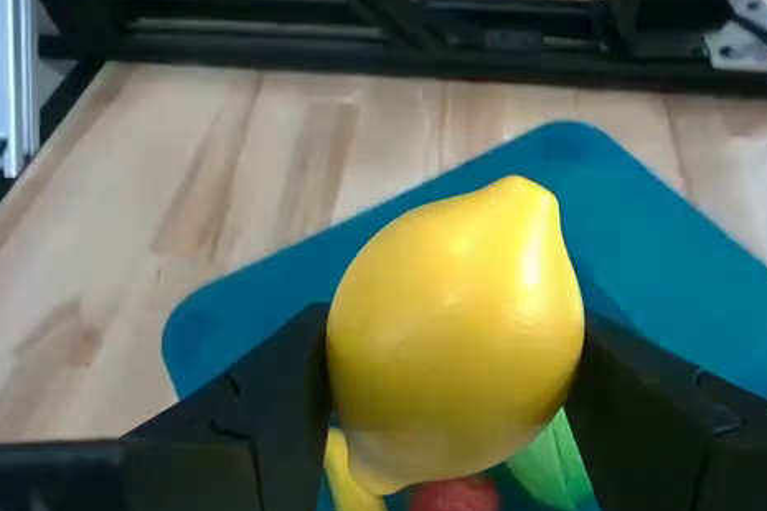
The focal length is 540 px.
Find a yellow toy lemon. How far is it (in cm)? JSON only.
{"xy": [454, 342], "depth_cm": 8.0}
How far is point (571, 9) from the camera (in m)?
0.350
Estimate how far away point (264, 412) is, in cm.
6.3
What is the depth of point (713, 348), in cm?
20.6
